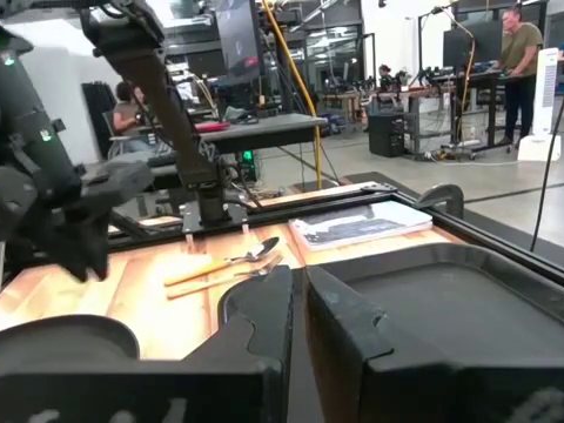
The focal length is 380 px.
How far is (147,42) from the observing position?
48.7 centimetres

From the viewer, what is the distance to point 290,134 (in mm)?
1353

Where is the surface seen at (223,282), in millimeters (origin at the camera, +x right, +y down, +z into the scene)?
(-85, 104, 553)

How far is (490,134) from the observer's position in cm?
421.5

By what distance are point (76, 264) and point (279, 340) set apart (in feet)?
1.127

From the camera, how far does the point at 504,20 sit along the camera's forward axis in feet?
13.125

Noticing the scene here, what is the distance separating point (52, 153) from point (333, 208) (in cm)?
57.1

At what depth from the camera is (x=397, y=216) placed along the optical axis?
2.306 feet

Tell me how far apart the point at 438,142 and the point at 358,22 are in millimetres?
1892

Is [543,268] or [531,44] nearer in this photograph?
[543,268]

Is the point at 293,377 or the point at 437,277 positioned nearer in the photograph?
the point at 293,377

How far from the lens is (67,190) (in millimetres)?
309

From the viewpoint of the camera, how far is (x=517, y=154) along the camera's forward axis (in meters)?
4.033

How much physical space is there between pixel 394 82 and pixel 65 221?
4.794 meters

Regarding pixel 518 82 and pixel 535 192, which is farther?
pixel 518 82

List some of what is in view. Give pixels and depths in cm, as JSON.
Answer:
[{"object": "plate", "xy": [9, 351], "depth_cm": 41.1}]

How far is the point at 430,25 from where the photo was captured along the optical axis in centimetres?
468.7

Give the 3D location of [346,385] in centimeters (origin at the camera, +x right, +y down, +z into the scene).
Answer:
(1.3, 3.6, 7.9)
